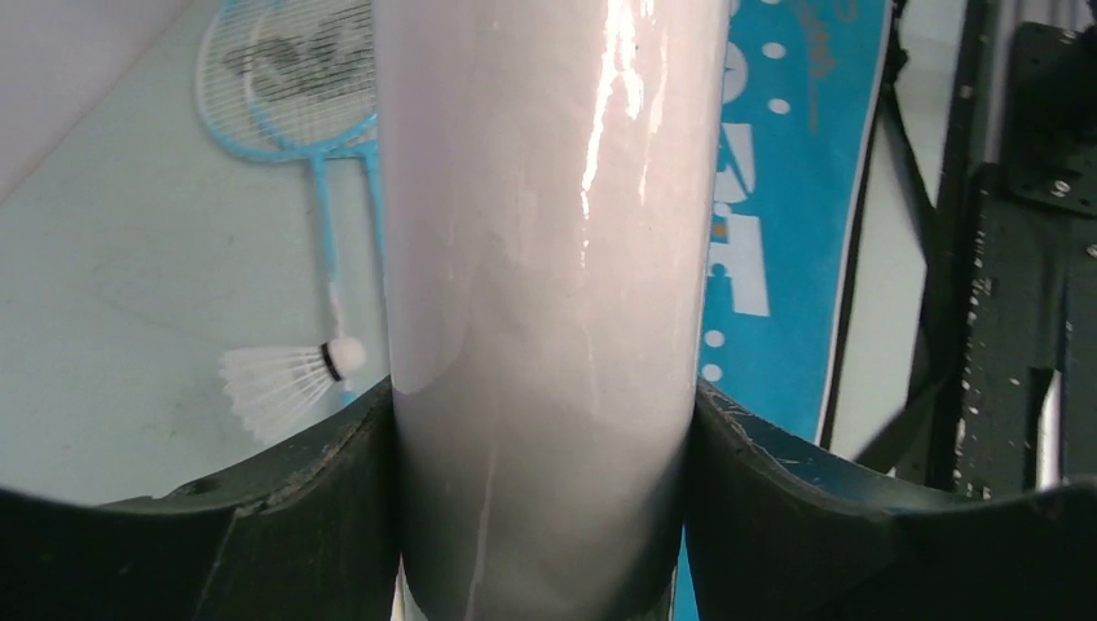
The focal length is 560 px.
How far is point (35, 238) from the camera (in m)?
0.436
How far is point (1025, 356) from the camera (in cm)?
37.9
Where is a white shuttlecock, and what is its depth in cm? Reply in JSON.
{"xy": [280, 378], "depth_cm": 33.6}
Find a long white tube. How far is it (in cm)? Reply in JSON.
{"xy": [550, 109], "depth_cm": 7.8}
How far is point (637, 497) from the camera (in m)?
0.097
